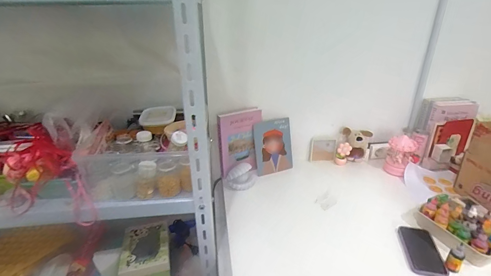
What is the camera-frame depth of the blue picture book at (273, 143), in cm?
106.4
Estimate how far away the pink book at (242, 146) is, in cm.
103.5
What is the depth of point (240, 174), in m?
0.94
